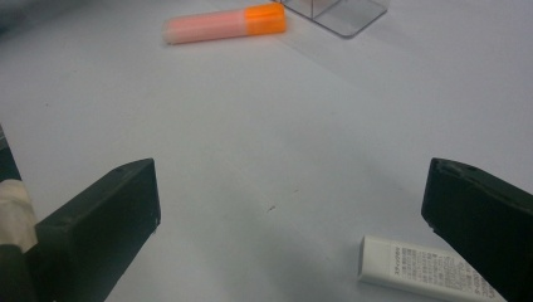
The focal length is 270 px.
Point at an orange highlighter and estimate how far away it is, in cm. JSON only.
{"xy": [255, 20], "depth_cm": 24.2}
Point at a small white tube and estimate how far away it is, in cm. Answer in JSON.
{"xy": [415, 268], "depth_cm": 12.2}
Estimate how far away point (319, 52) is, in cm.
23.1
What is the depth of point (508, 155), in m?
0.165
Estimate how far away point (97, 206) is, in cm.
6.1
